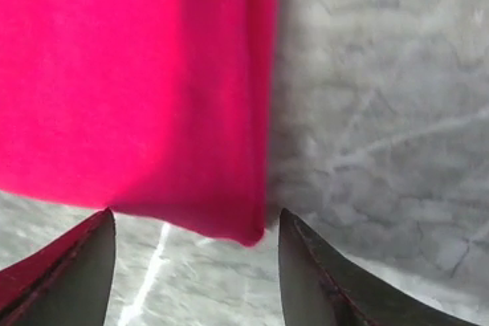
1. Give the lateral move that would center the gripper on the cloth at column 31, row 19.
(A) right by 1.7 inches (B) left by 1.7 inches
(B) left by 1.7 inches
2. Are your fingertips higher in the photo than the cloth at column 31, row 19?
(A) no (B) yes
(A) no
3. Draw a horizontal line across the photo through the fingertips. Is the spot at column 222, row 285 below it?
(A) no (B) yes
(B) yes
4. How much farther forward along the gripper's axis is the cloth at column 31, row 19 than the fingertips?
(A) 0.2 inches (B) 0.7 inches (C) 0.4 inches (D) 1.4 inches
(D) 1.4 inches
